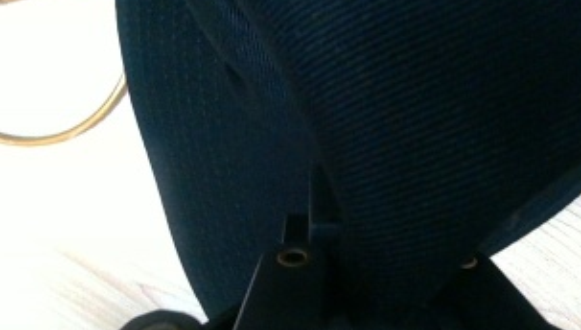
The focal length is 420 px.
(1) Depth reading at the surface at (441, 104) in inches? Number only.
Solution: 2.6
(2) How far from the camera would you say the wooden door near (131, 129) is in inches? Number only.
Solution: not visible
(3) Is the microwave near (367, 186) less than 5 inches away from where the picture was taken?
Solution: not in frame
